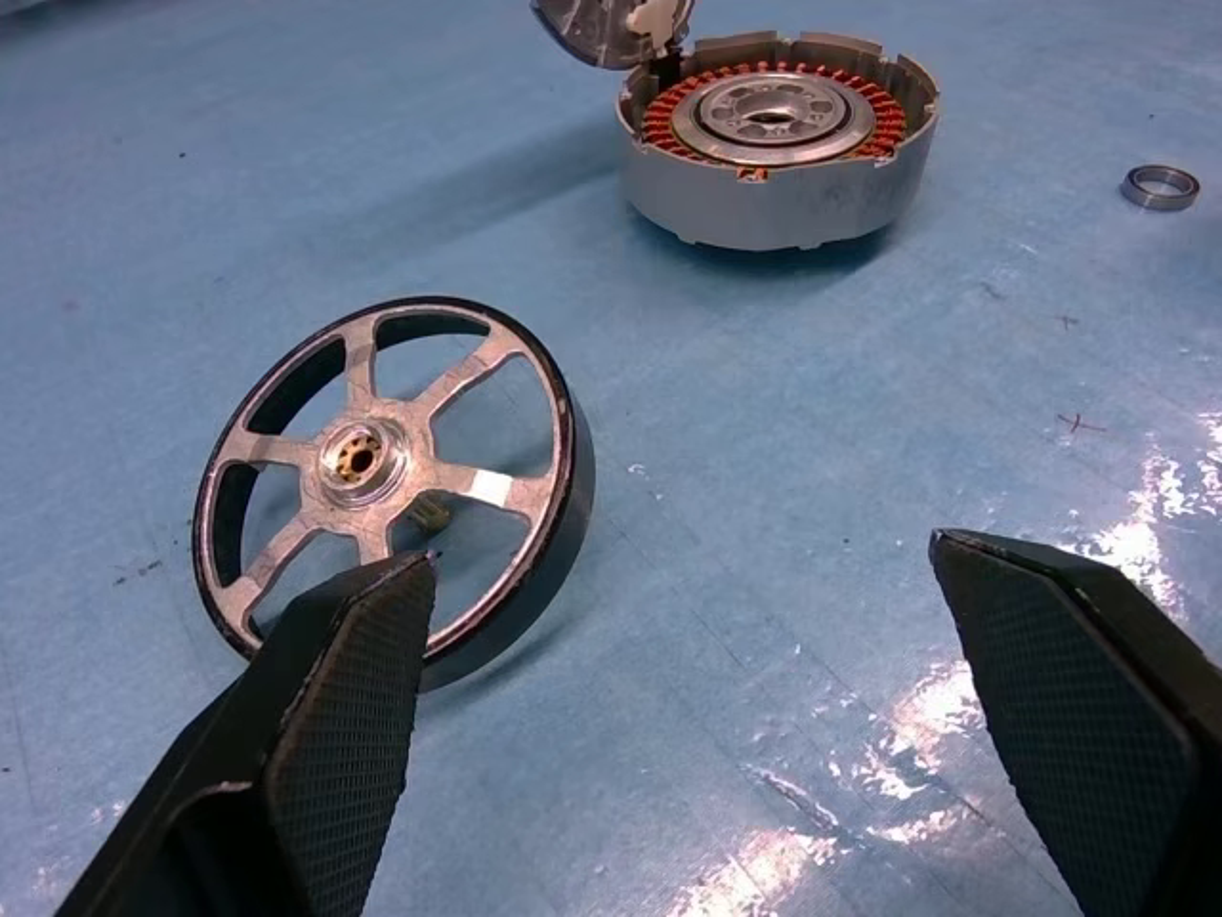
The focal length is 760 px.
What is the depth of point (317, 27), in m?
0.368
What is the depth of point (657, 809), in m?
0.132
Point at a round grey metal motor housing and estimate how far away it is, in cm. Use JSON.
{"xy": [816, 191], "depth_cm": 20.2}
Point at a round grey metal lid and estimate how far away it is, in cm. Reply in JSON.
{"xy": [604, 33], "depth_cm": 23.3}
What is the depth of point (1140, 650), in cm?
6.8
